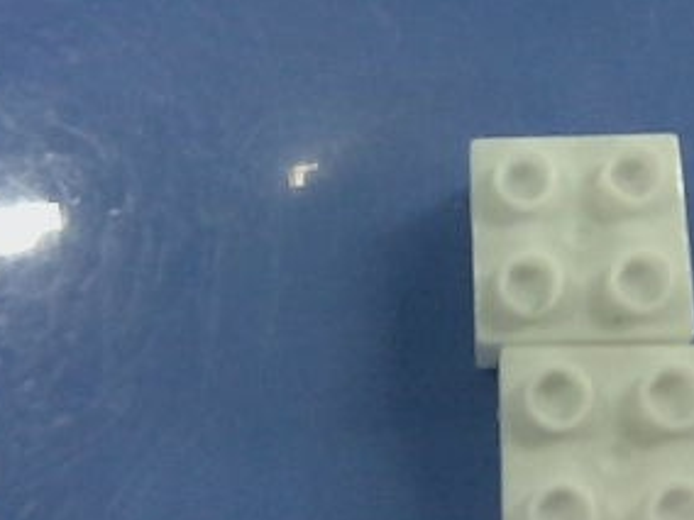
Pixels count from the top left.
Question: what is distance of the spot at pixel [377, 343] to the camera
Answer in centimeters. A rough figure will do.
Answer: 18

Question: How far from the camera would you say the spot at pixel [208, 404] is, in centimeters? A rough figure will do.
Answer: 18

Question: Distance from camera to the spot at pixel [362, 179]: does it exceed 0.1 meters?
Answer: yep

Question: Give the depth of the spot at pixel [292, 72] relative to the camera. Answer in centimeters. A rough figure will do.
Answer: 20

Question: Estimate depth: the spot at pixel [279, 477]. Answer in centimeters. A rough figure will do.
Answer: 18

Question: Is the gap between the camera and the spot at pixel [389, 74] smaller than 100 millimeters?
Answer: nope

